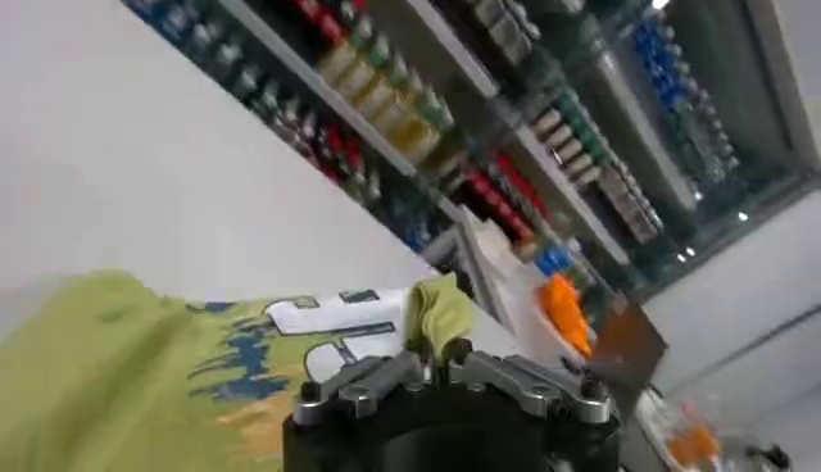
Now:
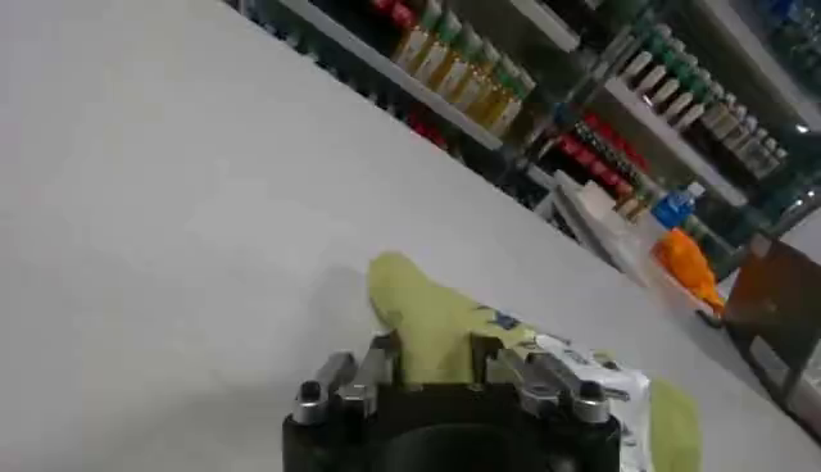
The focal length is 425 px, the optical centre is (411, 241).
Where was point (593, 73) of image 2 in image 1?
[507, 120]
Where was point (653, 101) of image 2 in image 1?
[560, 157]
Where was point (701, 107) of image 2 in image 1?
[598, 169]
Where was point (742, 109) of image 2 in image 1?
[631, 178]
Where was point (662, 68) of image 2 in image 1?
[568, 128]
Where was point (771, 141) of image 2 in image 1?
[652, 211]
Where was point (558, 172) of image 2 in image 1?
[463, 207]
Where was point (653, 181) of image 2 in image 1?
[552, 229]
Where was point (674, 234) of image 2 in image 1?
[555, 280]
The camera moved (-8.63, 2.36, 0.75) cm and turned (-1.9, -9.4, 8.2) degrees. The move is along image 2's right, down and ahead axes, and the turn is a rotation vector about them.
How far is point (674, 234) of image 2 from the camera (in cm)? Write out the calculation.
Same point in image 1: (555, 280)
Lens distortion: small
With the camera's turn undone = (555, 280) rotated by (1.9, 9.4, -8.2) degrees = (641, 241)
Parallax in x = 641 - 674 = -33 px
Pixels from centre = 641 - 411 = 230 px
Depth = (focal length * move right - pixels from centre * move ahead) / parallax = (425 * (-8.63) - 230 * 0.75) / (-33) = (-3667.75 - 172.5) / (-33) = -3840.25 / (-33) = 116.4 cm
